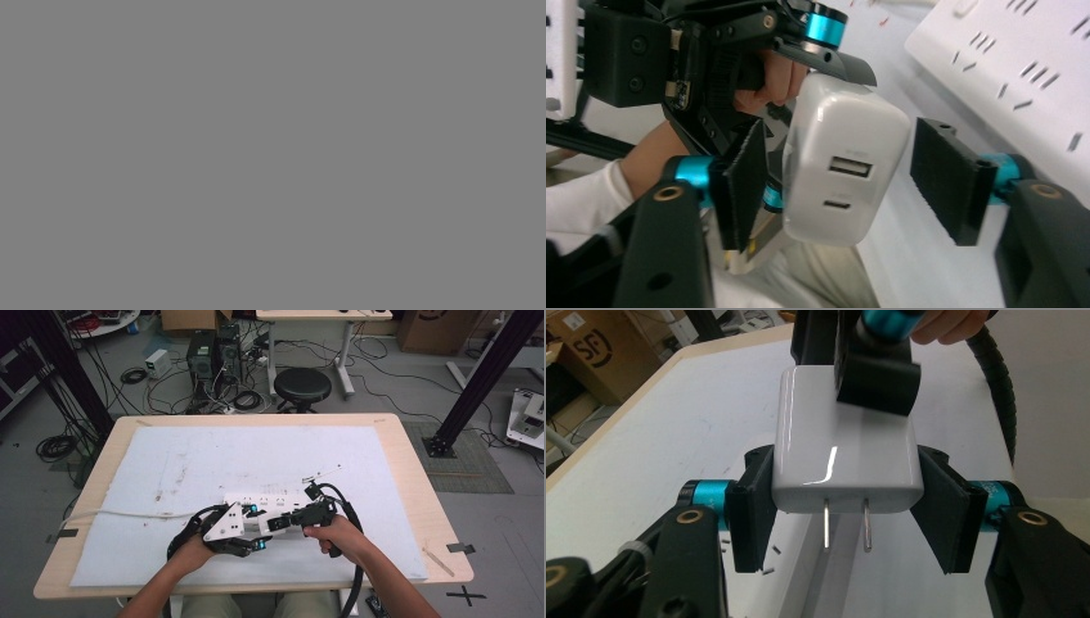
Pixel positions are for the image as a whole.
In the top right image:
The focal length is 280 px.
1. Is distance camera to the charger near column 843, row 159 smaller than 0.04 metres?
no
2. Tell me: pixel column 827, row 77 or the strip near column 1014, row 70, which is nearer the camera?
pixel column 827, row 77
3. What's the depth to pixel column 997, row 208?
0.152 metres
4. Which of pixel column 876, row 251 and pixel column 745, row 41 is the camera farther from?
pixel column 876, row 251
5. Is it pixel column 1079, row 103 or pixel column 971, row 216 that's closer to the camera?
pixel column 971, row 216
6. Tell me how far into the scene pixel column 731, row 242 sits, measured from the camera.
0.080 metres
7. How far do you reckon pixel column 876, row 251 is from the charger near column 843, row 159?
0.128 metres
